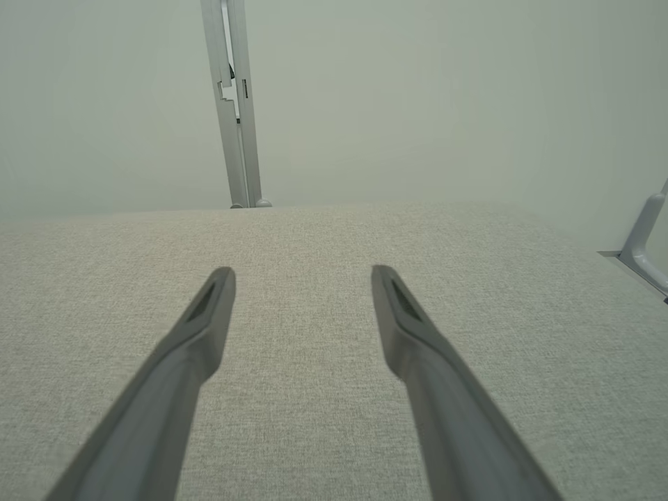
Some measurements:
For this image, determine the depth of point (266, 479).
177 millimeters.
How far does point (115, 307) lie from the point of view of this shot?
268 millimeters.
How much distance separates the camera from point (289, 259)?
345 millimeters.
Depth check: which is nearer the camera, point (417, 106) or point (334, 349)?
Point (334, 349).
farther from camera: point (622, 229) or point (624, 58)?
Point (622, 229).
